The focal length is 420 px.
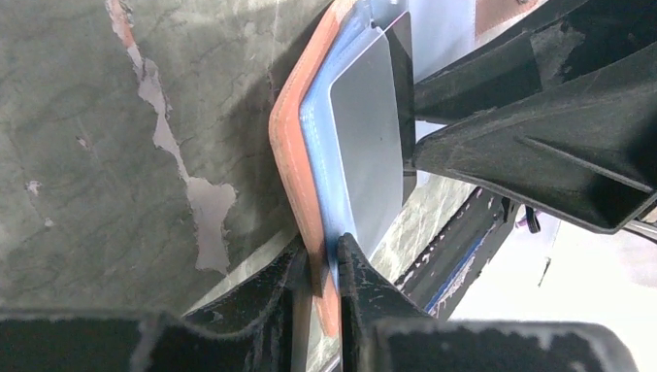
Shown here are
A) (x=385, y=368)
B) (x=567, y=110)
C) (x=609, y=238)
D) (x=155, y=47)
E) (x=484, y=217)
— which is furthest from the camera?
(x=609, y=238)

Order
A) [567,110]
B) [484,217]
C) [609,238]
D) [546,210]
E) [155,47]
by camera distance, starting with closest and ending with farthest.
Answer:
[155,47]
[567,110]
[546,210]
[484,217]
[609,238]

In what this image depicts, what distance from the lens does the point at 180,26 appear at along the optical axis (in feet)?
0.34

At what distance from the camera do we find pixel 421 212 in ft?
0.84

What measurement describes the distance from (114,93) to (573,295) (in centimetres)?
106.3

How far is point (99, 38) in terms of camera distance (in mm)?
90

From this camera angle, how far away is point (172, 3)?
3.91 inches

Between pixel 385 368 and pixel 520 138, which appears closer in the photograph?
pixel 385 368

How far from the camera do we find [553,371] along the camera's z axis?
1.21 inches

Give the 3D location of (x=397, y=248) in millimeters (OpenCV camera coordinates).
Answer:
(40, 36, 244)

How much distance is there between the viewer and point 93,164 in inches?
3.85

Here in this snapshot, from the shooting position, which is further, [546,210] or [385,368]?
[546,210]

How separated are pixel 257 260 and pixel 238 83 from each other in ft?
0.21

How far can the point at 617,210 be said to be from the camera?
0.487 feet

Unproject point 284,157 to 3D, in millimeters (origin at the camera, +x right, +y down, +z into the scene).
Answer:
(-12, -8, 114)

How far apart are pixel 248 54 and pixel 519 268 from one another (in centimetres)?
60.0

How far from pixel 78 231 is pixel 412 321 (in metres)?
0.09

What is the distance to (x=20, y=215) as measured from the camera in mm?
90

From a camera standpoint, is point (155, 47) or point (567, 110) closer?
point (155, 47)

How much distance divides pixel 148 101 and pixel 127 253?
0.04 meters

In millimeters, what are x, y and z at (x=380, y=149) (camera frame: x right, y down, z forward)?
(19, -13, 154)

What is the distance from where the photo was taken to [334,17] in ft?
0.43

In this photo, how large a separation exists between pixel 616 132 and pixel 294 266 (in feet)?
0.38
